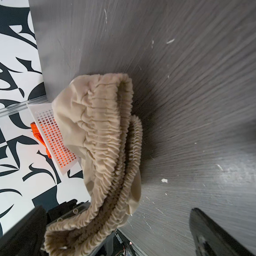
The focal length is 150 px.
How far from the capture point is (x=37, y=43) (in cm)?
47.5

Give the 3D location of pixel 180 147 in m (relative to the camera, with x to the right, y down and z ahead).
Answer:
(0.049, 0.018, 0.144)

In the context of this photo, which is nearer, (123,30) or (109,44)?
(123,30)

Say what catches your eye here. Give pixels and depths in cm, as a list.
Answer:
- waistband (98, 124): 13.0 cm

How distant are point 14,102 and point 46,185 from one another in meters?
0.46

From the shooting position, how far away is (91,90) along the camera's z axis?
134 millimetres

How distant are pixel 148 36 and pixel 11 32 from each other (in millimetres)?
569

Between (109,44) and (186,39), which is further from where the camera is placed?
(109,44)

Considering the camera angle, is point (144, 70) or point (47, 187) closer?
point (144, 70)

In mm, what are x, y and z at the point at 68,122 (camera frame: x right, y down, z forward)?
(-62, -5, 149)

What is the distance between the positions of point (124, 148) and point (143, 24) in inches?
3.98

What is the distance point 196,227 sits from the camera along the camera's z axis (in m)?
0.09

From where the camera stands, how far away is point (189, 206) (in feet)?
0.55

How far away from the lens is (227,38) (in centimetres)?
8.5

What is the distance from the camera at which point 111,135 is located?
0.13 metres

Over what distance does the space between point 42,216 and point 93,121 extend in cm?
7.5

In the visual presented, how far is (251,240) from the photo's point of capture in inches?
4.79

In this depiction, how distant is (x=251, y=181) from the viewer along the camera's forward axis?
105 millimetres
